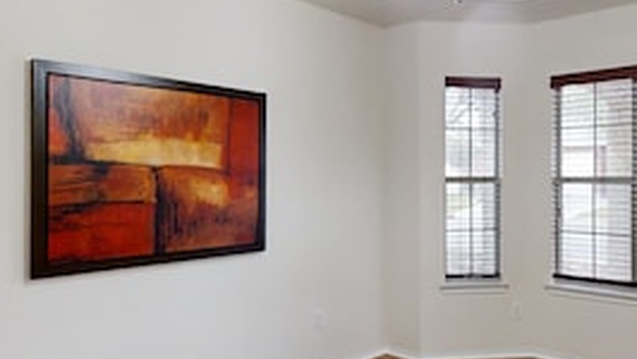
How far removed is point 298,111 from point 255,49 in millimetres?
492

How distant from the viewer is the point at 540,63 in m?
4.50

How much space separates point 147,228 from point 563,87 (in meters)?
2.99

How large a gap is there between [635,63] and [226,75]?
8.82 feet

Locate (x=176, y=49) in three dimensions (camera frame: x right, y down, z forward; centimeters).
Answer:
(-73, -71, 374)

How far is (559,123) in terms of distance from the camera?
174 inches

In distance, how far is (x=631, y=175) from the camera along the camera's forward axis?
4028 millimetres

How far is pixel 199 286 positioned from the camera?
379 cm

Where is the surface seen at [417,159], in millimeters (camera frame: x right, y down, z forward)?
(784, -151, 4673)

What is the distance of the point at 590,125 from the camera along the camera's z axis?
14.0ft

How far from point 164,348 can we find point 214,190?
3.07ft

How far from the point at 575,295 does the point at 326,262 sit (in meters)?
1.85

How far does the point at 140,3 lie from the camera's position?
3.60 metres

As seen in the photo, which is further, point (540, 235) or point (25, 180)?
point (540, 235)

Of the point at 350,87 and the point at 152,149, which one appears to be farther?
the point at 350,87

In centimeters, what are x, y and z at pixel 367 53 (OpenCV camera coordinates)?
(42, -95, 483)

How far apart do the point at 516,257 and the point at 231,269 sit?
2.12 meters

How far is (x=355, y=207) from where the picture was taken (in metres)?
4.71

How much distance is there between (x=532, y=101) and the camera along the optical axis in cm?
452

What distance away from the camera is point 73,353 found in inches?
130
